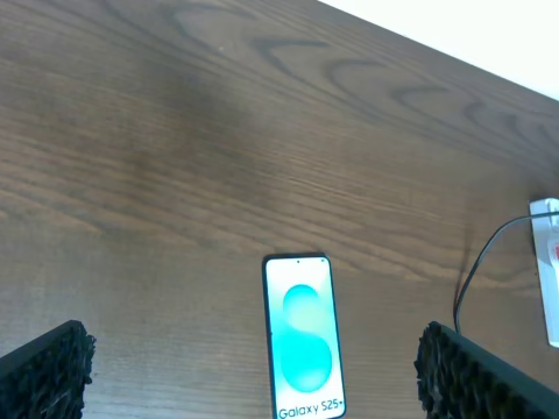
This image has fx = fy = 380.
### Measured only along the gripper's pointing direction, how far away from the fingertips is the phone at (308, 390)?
6.9 inches

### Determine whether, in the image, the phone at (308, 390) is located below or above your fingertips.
below

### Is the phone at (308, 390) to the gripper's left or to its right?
right

